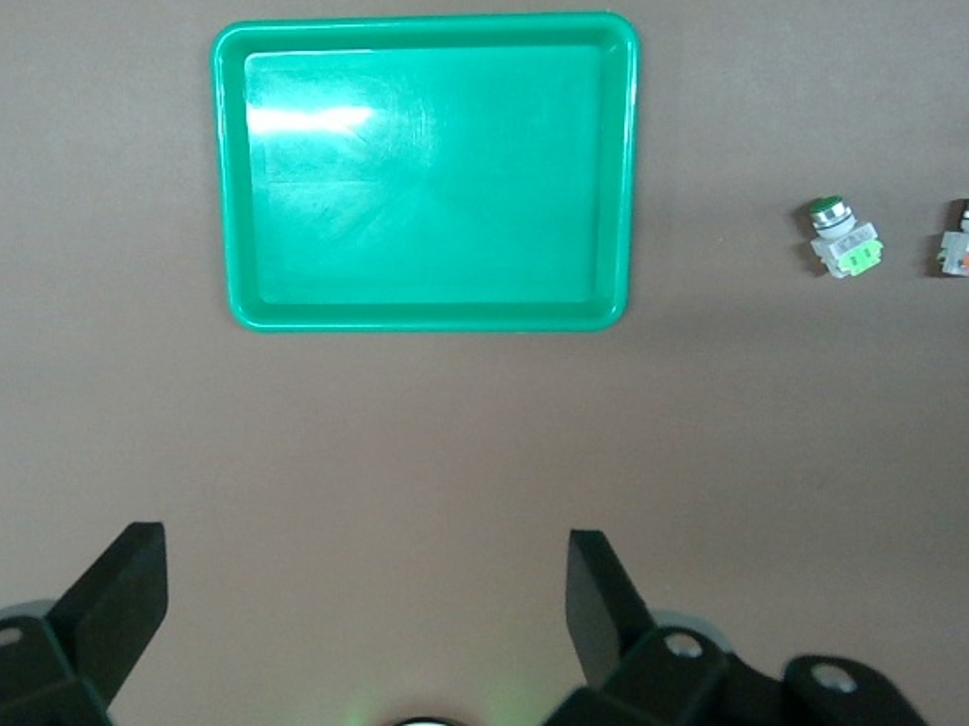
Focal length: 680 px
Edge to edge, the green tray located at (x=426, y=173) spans 33.9 centimeters.
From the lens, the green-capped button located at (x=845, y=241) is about 54.9 centimeters away.
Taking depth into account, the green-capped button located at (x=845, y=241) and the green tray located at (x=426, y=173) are 34.6 centimeters apart.
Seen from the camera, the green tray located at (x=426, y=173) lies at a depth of 57.6 centimeters.
